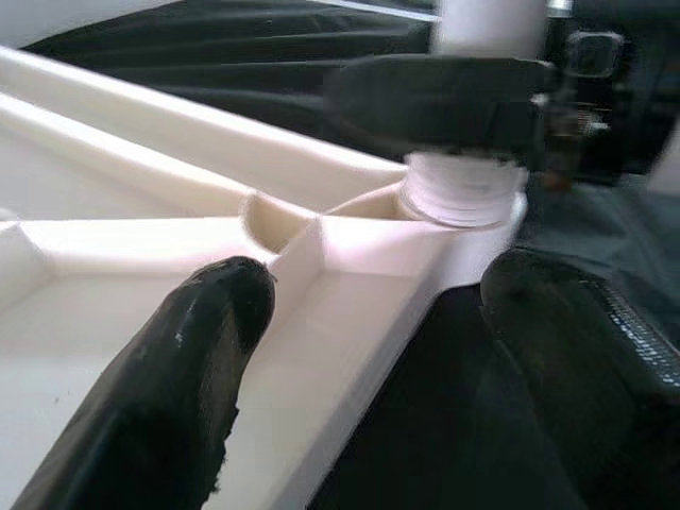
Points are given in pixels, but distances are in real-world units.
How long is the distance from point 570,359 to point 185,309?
6.3 centimetres

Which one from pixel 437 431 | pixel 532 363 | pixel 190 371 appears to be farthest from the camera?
pixel 437 431

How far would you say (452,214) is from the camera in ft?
0.62

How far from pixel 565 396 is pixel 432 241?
0.419ft

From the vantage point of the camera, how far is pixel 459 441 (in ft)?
0.54

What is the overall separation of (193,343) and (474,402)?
144 mm

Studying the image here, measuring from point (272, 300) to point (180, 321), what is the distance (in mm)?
34

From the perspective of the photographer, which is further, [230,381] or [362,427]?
[362,427]

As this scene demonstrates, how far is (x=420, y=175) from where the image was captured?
0.19 metres

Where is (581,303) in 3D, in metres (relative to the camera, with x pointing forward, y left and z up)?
(0.069, -0.038, -0.008)

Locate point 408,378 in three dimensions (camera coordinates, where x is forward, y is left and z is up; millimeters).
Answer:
(187, -28, -55)

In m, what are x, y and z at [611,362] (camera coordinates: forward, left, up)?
(0.062, -0.038, -0.016)

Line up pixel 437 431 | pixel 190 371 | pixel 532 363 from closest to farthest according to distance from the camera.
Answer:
pixel 190 371
pixel 532 363
pixel 437 431

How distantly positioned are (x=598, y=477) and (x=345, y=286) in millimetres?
143

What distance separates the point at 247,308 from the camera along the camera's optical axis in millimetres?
85

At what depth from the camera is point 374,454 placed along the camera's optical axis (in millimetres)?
163

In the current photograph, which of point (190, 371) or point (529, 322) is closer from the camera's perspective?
point (190, 371)

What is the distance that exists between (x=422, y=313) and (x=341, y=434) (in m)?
0.07

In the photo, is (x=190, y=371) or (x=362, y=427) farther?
(x=362, y=427)

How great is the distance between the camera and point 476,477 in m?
0.15

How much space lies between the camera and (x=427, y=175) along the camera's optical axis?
183mm

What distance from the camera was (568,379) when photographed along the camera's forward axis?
0.07 m

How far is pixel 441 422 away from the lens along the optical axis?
0.17 metres
